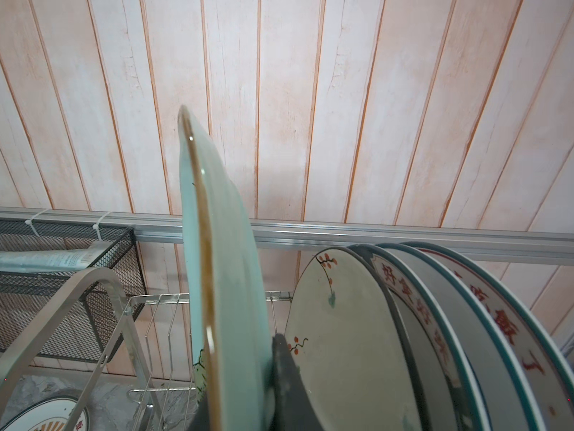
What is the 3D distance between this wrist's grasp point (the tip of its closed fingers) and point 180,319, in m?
0.45

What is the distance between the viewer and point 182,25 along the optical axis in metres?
0.28

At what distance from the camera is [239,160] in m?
0.35

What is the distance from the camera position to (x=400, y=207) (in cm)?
39.4

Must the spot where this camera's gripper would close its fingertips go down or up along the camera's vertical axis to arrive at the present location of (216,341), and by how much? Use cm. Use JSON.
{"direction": "up", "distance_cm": 1.9}

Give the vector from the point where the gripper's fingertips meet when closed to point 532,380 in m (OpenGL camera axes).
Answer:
(0.121, -0.018, -0.030)

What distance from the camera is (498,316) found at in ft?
0.47

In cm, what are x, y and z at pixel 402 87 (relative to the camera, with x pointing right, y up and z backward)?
(14.2, 15.2, -32.7)

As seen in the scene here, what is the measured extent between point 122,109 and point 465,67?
0.45 meters

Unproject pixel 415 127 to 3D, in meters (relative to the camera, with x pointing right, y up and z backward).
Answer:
(0.167, 0.110, -0.348)

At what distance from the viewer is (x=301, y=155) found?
35.5 cm

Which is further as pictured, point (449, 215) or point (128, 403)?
point (128, 403)

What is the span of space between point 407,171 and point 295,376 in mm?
361

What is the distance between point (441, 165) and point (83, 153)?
0.53 m

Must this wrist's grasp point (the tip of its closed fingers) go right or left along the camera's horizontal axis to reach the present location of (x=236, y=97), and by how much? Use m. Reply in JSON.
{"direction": "left", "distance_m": 0.055}

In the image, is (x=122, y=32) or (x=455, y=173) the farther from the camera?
(x=455, y=173)

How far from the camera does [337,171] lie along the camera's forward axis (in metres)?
0.37

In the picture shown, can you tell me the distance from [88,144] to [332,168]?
37.0cm

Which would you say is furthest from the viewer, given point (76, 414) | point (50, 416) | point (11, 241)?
point (50, 416)

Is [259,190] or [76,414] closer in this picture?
[76,414]

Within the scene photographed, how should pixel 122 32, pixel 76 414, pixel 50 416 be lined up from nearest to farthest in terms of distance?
pixel 76 414, pixel 122 32, pixel 50 416

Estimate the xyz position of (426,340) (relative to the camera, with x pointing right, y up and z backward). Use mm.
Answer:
(68, -59, -134)

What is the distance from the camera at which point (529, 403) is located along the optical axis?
11.6cm

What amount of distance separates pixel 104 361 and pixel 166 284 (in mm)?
226

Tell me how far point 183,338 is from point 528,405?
1.711 ft

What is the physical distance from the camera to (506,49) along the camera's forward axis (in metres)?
0.32

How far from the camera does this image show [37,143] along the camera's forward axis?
1.032ft
